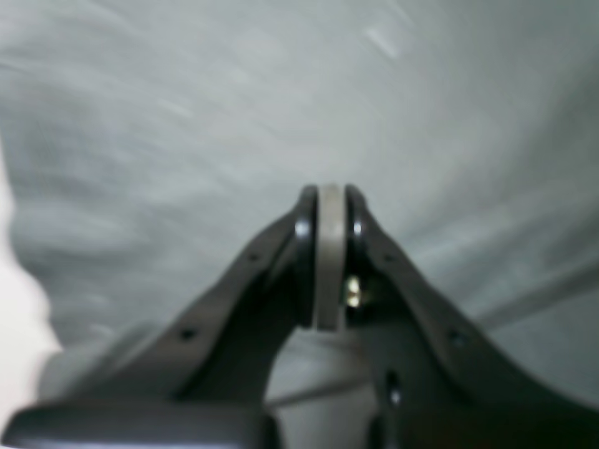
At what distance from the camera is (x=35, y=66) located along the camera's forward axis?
0.636 ft

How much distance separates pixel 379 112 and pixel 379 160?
21 mm

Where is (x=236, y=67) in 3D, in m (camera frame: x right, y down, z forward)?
(-0.029, -0.074, 0.162)

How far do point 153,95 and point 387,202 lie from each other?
0.418 feet

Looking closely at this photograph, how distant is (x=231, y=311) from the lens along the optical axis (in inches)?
2.65

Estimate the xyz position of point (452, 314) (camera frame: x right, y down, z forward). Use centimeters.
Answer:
(3.0, 1.8, 6.5)

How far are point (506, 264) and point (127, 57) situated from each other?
0.203 metres

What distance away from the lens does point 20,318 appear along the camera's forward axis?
0.683 feet

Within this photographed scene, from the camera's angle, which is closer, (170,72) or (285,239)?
(285,239)

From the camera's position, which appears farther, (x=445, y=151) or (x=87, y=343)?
(x=87, y=343)

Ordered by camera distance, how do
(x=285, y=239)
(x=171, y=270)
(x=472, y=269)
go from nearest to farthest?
(x=285, y=239) < (x=472, y=269) < (x=171, y=270)

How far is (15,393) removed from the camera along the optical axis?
8.37 inches

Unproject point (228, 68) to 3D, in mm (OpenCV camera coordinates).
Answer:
(-33, -73, 163)

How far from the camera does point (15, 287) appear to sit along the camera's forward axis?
20.8cm

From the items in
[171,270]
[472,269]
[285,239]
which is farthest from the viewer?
[171,270]

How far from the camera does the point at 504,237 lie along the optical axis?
13.2 cm

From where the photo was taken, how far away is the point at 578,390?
0.120m

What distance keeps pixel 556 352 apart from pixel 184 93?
0.198m

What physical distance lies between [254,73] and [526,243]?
0.455 ft

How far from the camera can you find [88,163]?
0.618 ft

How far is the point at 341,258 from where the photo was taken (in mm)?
96

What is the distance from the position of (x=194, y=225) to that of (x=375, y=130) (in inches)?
3.85

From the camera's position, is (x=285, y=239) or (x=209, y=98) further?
(x=209, y=98)
